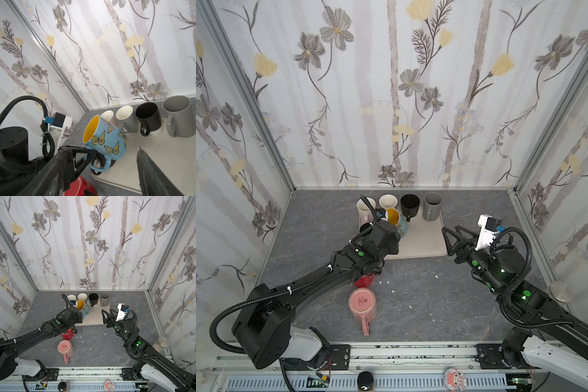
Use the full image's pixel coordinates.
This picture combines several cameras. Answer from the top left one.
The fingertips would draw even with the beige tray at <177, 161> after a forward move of 15.8 cm.
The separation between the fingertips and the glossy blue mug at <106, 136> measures 20.4 cm.
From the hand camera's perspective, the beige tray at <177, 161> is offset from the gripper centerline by 23.3 cm down.
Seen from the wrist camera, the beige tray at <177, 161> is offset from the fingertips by 24.0 cm to the right.
